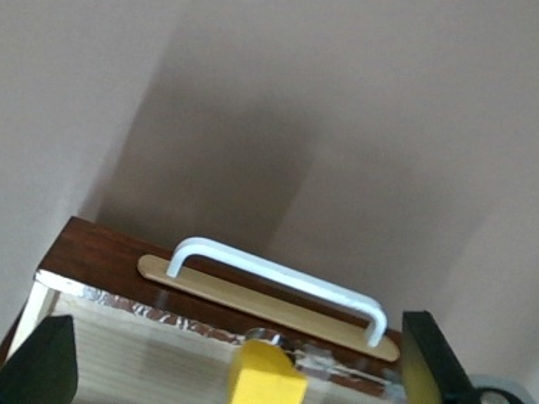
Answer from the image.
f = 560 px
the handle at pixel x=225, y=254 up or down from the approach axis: down
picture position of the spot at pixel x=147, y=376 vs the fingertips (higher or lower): lower
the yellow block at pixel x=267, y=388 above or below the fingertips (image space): below
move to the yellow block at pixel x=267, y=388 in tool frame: 1cm to the right; 15cm down; 21cm forward
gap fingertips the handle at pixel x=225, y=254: 22cm
